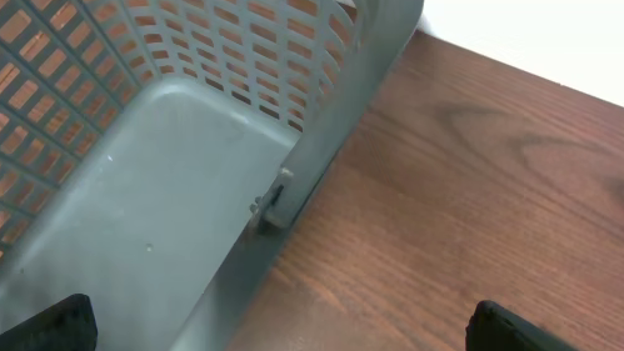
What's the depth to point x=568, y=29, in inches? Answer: About 17.4 in.
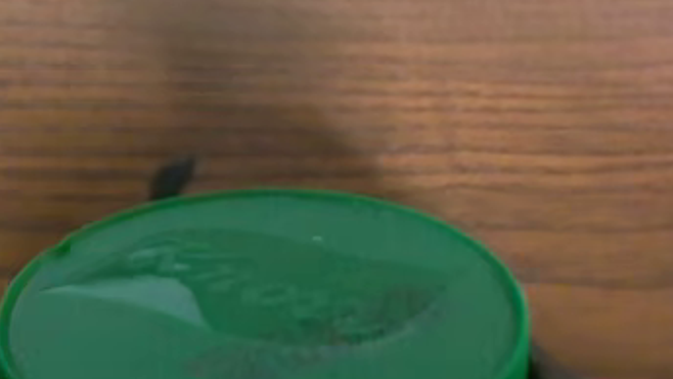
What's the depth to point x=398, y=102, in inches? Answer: About 7.7 in.
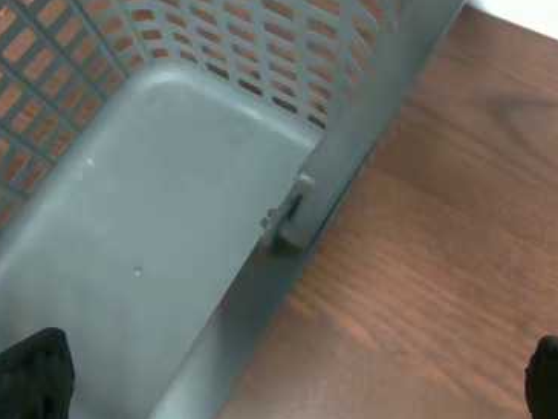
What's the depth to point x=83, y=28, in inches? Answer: About 15.6 in.
